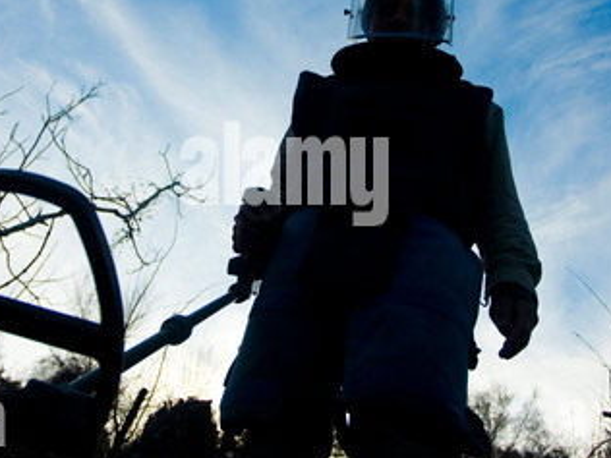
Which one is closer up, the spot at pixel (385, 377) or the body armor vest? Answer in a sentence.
The spot at pixel (385, 377) is the nearer one.
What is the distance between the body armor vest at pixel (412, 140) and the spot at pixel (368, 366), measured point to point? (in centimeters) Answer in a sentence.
They're about 56 cm apart.
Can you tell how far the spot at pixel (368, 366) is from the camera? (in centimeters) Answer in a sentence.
Its depth is about 111 cm.
